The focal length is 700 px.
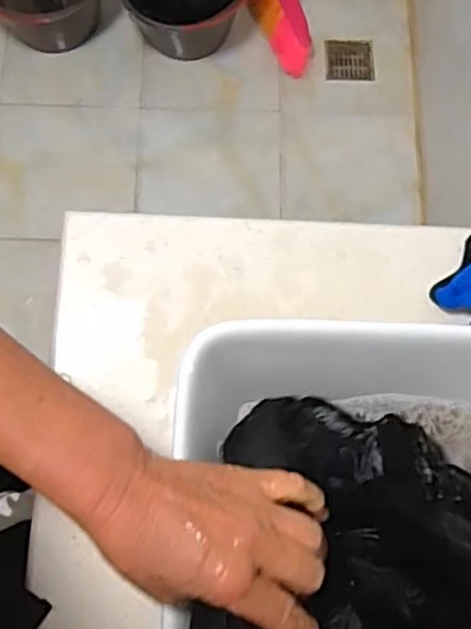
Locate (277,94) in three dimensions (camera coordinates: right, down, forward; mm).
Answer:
(91, -473, 1470)

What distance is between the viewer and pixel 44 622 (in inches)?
22.12

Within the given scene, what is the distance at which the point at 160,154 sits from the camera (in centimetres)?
144.2

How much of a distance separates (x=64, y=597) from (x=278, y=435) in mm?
228

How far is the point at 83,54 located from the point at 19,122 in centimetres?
21.1

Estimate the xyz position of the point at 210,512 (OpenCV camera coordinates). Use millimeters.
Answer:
(-14, 107, 398)

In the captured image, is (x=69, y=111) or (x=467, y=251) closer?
(x=467, y=251)

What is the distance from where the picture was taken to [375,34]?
151.8cm

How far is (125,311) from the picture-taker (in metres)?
0.612

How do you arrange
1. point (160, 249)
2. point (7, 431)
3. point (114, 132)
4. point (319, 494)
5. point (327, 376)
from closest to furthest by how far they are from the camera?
point (7, 431) → point (319, 494) → point (327, 376) → point (160, 249) → point (114, 132)

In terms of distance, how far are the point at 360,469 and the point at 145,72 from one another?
123.7cm

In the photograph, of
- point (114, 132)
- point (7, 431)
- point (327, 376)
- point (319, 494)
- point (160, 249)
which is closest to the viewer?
point (7, 431)

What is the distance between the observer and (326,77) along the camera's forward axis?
149.2 cm

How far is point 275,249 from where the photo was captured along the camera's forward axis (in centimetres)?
62.8

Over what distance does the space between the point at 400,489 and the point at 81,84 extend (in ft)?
4.262

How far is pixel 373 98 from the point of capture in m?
1.481

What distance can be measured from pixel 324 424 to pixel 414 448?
0.084 m

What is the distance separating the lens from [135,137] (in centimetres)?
142.5

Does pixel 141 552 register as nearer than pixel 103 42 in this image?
Yes

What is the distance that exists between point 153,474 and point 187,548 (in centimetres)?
4.3

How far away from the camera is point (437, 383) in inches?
21.06

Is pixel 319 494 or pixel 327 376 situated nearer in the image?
pixel 319 494

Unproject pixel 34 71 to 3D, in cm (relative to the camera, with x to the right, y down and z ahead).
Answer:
(-43.5, -52.4, 147.3)
